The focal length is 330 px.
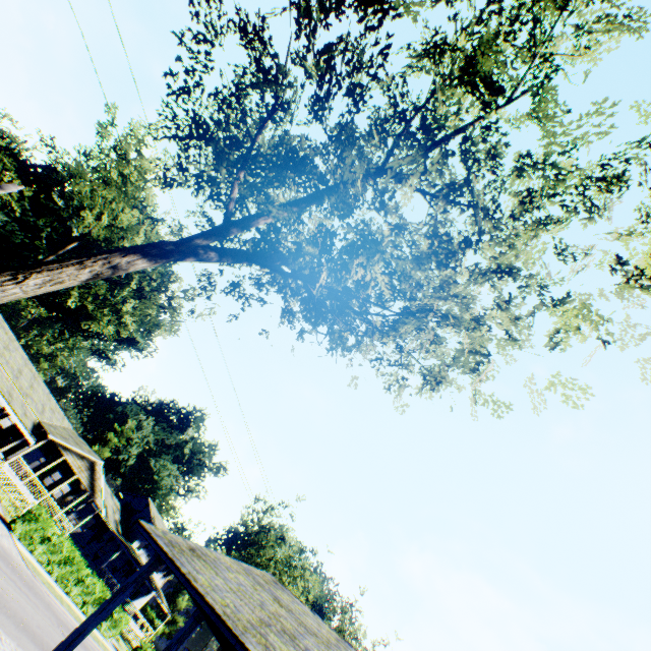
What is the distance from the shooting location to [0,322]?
33.3m

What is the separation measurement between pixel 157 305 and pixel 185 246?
26.1 metres

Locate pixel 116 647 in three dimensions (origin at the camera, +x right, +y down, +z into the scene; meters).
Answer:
(-18.81, 28.98, 29.30)

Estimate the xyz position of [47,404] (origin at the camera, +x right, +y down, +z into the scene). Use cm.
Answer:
(-3077, 872, 3600)

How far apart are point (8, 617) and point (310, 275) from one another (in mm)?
18381

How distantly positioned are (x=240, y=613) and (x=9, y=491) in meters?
37.7

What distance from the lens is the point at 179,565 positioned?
6.47m

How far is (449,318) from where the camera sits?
1011cm

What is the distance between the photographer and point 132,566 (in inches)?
1795

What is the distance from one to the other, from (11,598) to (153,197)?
23927 mm

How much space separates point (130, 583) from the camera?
6875mm

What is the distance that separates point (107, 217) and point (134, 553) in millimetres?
42907

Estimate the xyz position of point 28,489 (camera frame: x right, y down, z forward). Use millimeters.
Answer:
(-28794, 15953, 31609)

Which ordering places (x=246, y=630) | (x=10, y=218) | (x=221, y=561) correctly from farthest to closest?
(x=10, y=218), (x=221, y=561), (x=246, y=630)

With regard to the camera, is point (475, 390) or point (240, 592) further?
point (475, 390)

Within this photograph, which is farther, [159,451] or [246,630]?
[159,451]

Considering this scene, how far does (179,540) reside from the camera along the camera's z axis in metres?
8.05

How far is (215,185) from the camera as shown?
20.6ft

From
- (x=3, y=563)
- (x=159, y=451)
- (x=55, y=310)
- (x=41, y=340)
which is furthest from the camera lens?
(x=41, y=340)

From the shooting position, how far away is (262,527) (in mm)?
44594

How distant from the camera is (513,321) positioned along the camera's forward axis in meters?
7.62

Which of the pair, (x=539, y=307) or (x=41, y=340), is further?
(x=41, y=340)

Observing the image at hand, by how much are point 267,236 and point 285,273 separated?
8.12ft
